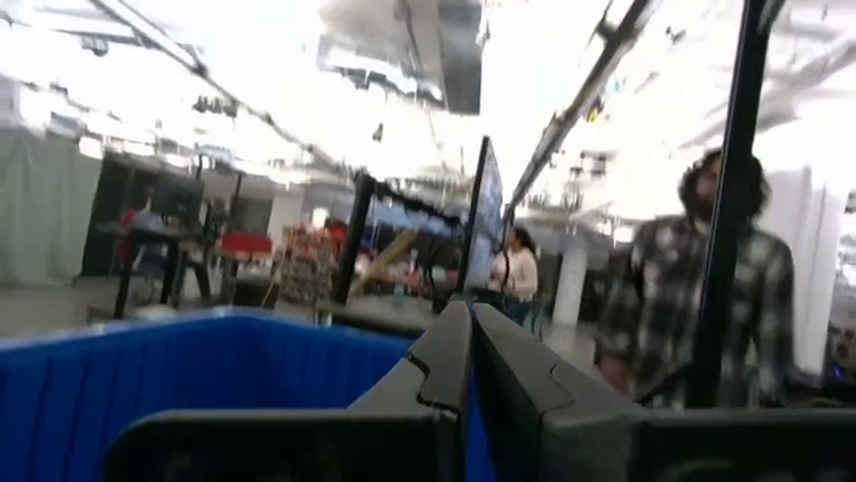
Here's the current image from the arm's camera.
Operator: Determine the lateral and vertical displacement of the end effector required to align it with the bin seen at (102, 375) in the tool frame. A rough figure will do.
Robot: 30 cm to the left, then 18 cm down.
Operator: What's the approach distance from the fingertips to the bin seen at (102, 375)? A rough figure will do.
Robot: Approximately 21 cm.
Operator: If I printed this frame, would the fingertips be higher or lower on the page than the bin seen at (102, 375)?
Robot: Higher.
